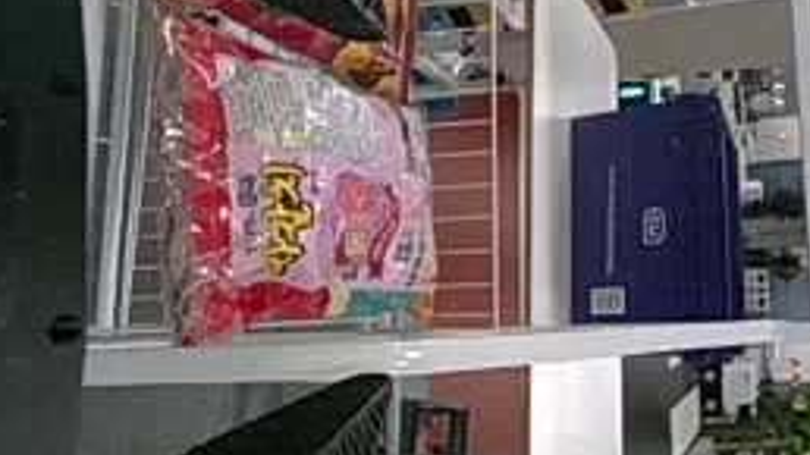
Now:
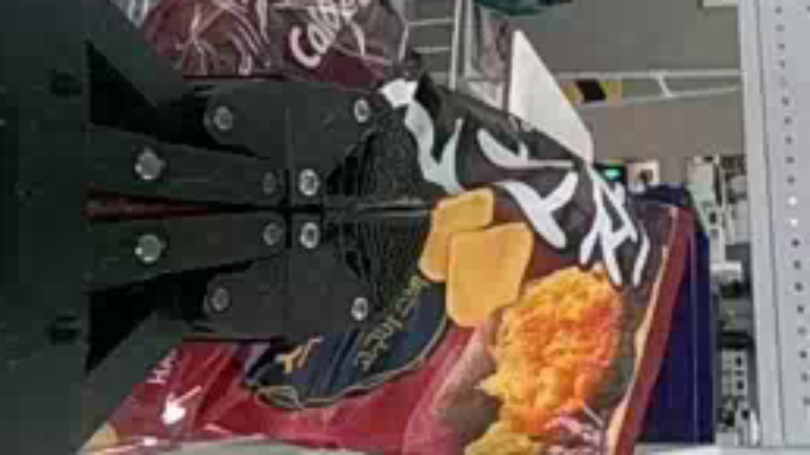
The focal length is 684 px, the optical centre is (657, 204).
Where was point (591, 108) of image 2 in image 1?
[614, 20]
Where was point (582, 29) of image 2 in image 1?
out of view
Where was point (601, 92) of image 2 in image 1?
[621, 4]
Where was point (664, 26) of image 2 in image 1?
out of view
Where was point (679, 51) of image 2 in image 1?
out of view
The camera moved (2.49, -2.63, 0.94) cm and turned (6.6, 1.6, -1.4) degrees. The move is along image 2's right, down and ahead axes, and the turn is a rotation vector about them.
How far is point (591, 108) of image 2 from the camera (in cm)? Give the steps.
Same point in image 1: (614, 20)
Lens distortion: small
Without the rotation = (614, 20) rotated by (-6.6, -1.6, 1.4) degrees = (599, 101)
Disparity in x = 599 − 591 = 8 px, too small to triangulate
Depth by eye ≈ 250.7 cm
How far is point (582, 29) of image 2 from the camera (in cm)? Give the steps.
Same point in image 1: out of view, so can't triangulate
Depth by eye ≈ 252.1 cm
